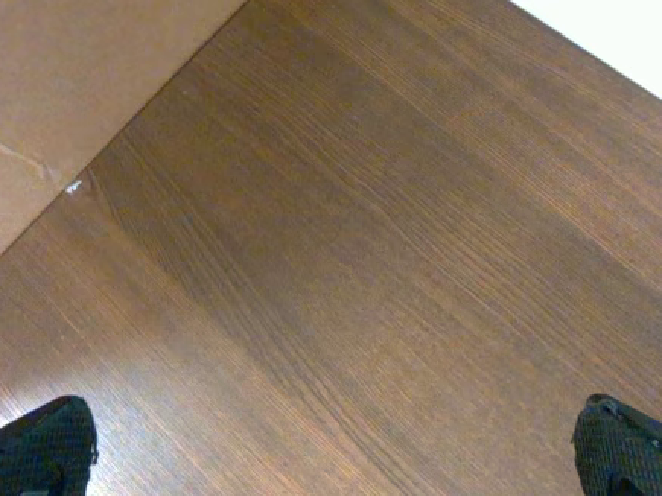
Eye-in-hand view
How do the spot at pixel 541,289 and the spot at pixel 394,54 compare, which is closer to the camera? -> The spot at pixel 541,289
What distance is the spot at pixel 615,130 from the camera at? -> 45 centimetres
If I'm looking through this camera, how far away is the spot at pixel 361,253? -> 46 centimetres
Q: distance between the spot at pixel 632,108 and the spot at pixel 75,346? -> 57 centimetres
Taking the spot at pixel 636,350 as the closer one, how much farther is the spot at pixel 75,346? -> 7 centimetres
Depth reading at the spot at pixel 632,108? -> 45 centimetres
